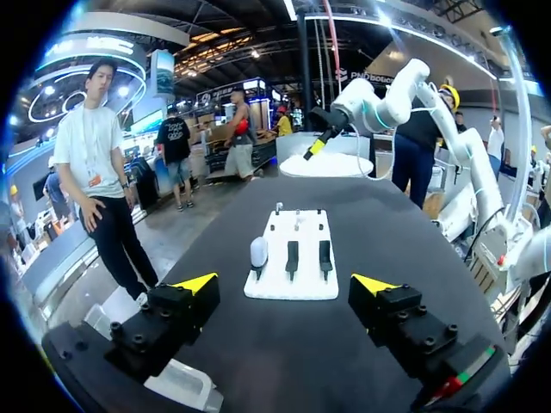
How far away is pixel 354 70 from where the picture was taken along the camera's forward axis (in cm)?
378.2

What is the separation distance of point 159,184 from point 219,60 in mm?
4553

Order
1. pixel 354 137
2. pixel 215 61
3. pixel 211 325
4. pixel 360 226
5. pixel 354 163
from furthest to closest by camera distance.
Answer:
1. pixel 215 61
2. pixel 354 137
3. pixel 354 163
4. pixel 360 226
5. pixel 211 325

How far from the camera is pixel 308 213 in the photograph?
0.505m

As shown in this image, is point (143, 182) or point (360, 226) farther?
point (143, 182)

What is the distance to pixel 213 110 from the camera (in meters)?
4.807

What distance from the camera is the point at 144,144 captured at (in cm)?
306.2

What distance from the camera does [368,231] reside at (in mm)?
412

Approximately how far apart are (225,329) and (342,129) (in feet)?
1.801

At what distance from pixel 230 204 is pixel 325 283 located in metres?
0.462

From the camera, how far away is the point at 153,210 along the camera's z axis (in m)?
2.414

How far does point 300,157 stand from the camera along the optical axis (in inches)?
54.30

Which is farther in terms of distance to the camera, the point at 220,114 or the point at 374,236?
the point at 220,114

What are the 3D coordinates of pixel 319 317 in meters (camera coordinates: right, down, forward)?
(0.051, 0.151, 0.220)

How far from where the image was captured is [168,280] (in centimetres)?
29.6

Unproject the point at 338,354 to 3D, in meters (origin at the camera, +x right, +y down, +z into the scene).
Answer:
(0.067, 0.175, 0.162)

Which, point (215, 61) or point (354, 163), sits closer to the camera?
point (354, 163)

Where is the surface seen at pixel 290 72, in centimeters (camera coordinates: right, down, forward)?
(23.1, -460.4, 477.0)

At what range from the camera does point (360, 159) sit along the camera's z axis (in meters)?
1.214

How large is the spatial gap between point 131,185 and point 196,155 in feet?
4.943

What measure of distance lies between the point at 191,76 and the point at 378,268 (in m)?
6.858

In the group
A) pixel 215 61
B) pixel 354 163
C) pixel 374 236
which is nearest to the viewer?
pixel 374 236

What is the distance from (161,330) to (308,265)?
0.979 feet
